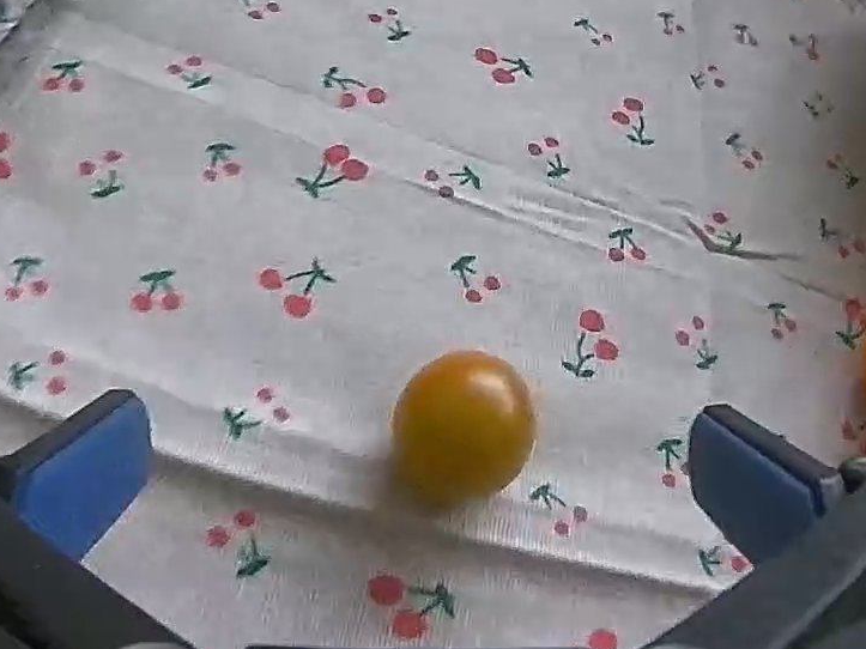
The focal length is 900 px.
* **nearest pick (the cherry-print cloth, the yellow-orange tomato at (x=460, y=422)):** yellow-orange tomato
* **gripper opening for the yellow-orange tomato at (x=460, y=422) (m):** 0.028
